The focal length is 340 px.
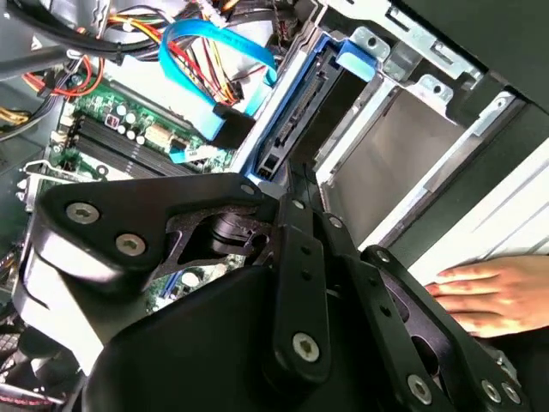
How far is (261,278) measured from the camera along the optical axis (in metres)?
0.087

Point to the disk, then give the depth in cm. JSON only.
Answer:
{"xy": [302, 108], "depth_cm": 16.0}

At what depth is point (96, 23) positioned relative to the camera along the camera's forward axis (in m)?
0.229

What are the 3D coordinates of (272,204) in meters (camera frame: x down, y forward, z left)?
(0.000, 0.124, 0.000)

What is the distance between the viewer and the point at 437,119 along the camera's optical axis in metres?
0.206

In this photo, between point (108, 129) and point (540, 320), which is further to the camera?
point (540, 320)

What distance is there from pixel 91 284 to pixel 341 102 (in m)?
0.129

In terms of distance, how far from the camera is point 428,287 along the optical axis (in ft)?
1.361

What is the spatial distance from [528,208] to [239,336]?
15.79 inches

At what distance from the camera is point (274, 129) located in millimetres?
170

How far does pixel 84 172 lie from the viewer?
1.104 feet

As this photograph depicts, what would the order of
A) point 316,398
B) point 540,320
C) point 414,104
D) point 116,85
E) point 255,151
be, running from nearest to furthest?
point 316,398 → point 255,151 → point 414,104 → point 116,85 → point 540,320

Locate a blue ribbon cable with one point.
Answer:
(220, 35)

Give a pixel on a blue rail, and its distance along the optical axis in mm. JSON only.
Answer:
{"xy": [284, 103], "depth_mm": 166}

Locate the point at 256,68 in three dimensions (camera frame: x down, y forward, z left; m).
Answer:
(-0.117, 0.292, 0.014)

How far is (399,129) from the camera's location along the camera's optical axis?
255 mm

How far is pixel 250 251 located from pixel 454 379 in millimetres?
70

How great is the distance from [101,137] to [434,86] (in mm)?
280

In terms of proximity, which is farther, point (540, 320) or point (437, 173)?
point (540, 320)

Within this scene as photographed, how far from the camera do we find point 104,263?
6.6cm
